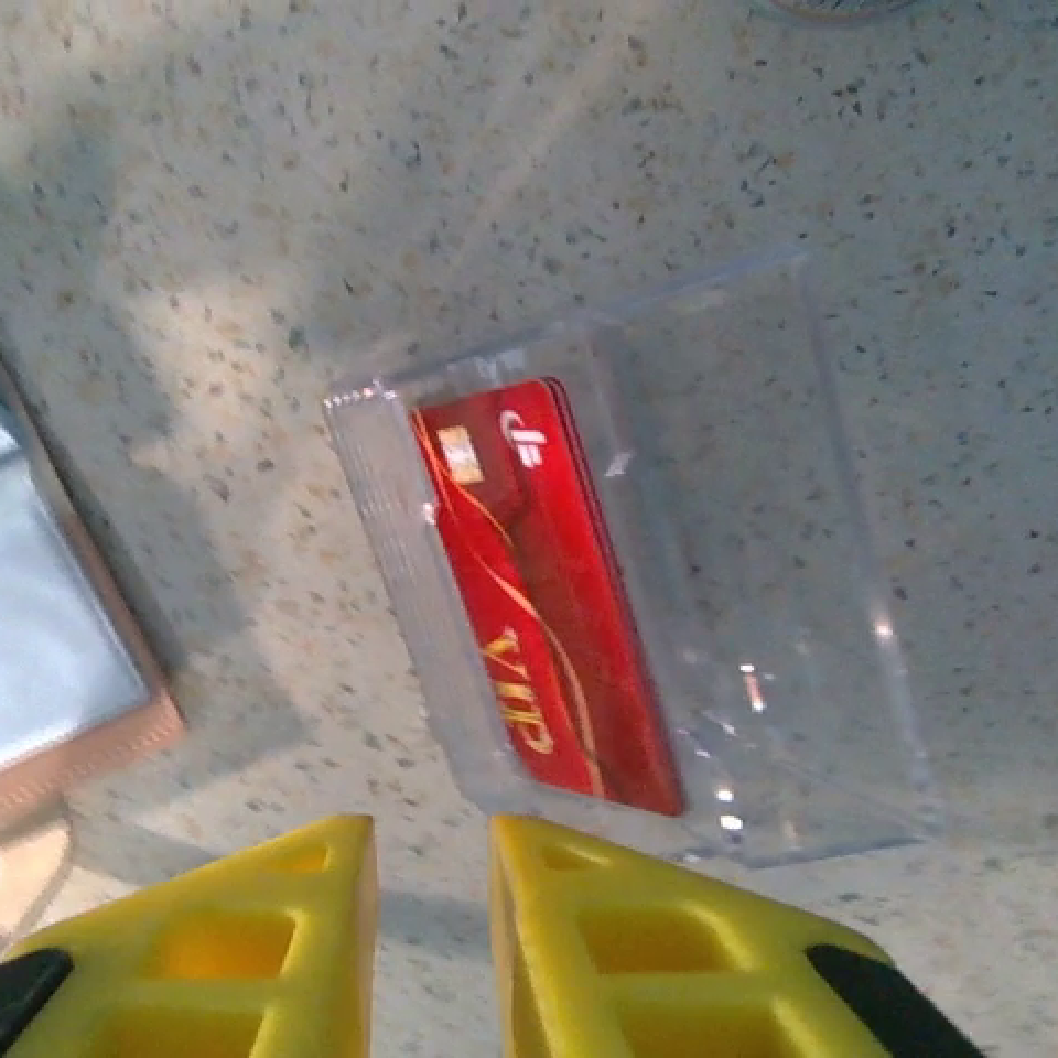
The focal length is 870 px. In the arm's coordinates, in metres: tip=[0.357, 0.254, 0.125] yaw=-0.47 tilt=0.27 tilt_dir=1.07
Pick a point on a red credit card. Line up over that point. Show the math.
Red credit card: at (545, 594)
Spot straight below the gripper: (425, 597)
Error right in the image ≈ 0.023 m
Error up in the image ≈ 0.010 m
Image right, in the arm's axes = (cos(yaw), sin(yaw)) = (cos(-0.47), sin(-0.47)) = (0.892, -0.453)
Image up, in the arm's axes = (-sin(yaw), cos(yaw)) = (0.453, 0.892)
Move = error right × image right + error up × image up = 0.023 × (0.892, -0.453) + 0.010 × (0.453, 0.892) = (0.025, -0.001) m
Target = tip + move = (0.357, 0.254) + (0.025, -0.001) = (0.382, 0.253) m
Length of the move = √(0.025² + (-0.001)²) = 0.025 m
Already lined up (within 0.02 m)? 0.025 ≥ 0.02, so no
